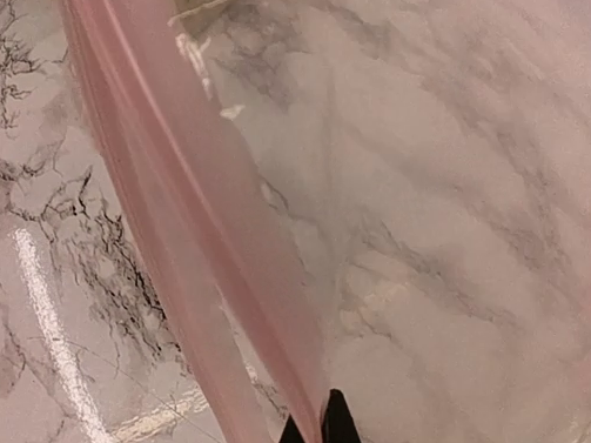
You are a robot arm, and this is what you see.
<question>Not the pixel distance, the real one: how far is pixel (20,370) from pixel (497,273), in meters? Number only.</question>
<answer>0.291</answer>
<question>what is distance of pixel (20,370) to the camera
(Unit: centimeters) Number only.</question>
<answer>19.3</answer>
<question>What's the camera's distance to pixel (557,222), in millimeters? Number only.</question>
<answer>231</answer>
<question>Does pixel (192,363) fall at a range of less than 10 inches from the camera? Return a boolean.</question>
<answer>True</answer>
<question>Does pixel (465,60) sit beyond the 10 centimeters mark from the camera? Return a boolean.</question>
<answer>True</answer>
